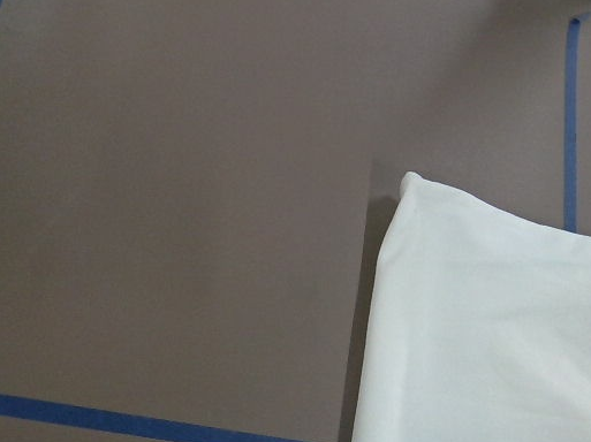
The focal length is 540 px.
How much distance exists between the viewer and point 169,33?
13.71 inches

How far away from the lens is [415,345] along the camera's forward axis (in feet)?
1.04

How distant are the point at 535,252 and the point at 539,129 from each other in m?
0.09

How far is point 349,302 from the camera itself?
1.055ft

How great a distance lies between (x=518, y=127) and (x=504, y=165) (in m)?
0.03

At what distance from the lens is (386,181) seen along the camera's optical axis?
0.35 meters

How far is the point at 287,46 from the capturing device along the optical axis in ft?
1.20

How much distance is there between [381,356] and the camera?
0.31 m

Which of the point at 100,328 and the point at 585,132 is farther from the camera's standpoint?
the point at 585,132

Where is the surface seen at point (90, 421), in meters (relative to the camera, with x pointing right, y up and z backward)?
(-0.106, -0.104, -0.273)

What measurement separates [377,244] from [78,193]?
0.18 m

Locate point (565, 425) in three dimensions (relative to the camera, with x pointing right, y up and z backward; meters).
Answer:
(0.166, -0.126, -0.326)

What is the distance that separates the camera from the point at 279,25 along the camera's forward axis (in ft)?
1.21

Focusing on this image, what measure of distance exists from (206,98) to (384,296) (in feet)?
0.54

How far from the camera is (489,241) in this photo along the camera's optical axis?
1.162ft

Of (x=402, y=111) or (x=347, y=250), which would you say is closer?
(x=347, y=250)

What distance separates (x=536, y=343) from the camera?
33.8cm

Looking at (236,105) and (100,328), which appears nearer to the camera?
(100,328)

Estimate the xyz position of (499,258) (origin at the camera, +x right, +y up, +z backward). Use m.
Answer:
(0.134, -0.025, -0.352)

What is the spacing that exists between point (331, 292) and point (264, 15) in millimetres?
193

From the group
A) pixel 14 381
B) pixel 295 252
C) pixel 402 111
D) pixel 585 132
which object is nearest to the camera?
pixel 14 381

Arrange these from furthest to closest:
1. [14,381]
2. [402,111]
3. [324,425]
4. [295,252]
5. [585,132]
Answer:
[585,132]
[402,111]
[295,252]
[324,425]
[14,381]

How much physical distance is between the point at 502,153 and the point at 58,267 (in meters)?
0.30
